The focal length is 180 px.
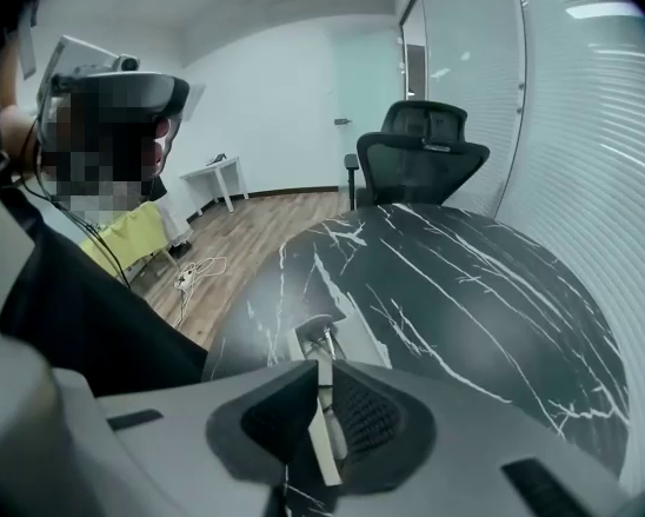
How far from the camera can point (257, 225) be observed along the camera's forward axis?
6.771ft

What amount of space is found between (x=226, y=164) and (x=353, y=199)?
2262 mm

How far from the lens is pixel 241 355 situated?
7.77 inches

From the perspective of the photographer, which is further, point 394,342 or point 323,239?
point 323,239

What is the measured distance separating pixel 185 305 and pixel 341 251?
1.437 m

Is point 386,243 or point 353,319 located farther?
point 386,243

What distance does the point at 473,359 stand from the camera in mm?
159

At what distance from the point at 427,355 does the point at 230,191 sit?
344.7cm

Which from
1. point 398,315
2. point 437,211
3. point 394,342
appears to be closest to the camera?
point 394,342

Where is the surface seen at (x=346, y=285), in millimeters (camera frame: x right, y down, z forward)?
(38, 43, 276)

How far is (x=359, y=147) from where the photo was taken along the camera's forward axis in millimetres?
599

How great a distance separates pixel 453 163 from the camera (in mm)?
545

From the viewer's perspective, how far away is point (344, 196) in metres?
2.574

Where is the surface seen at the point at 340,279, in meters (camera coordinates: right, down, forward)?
(0.030, 0.034, 0.287)

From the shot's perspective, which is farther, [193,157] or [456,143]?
[193,157]

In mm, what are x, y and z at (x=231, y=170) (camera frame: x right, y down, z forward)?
(-1504, -1488, 2626)

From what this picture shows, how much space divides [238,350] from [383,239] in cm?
32.8

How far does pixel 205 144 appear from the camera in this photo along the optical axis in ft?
8.019

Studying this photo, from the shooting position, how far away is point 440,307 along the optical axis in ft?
0.732

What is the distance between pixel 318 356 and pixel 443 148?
702 millimetres

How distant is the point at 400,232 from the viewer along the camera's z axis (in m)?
0.378

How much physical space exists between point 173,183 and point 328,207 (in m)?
2.361

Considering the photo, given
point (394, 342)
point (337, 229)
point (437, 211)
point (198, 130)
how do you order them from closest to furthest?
point (394, 342) < point (337, 229) < point (437, 211) < point (198, 130)
